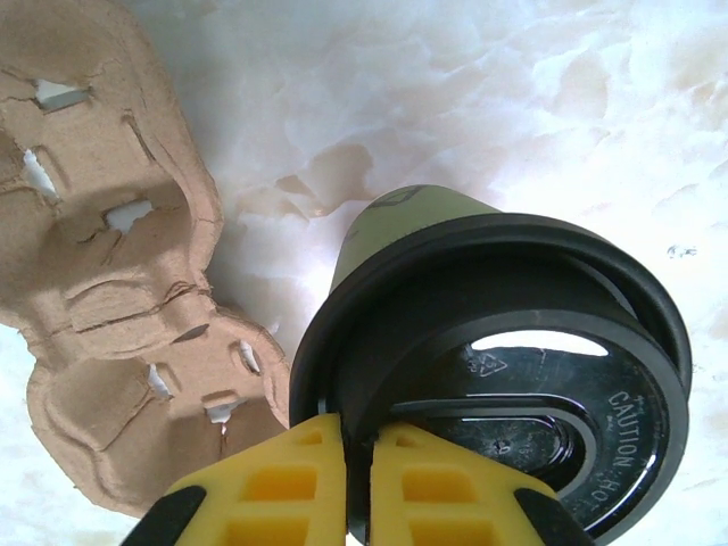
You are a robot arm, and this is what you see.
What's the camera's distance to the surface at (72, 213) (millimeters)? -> I'd estimate 184 millimeters.
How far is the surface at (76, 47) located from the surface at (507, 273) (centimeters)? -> About 15.0 centimeters apart.
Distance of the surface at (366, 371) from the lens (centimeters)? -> That's 8.0 centimeters.
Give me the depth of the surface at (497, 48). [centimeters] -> The camera is 16.8 centimeters from the surface at (497, 48).
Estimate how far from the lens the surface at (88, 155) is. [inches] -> It's about 6.9 inches away.
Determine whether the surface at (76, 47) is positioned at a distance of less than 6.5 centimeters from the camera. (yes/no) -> No.
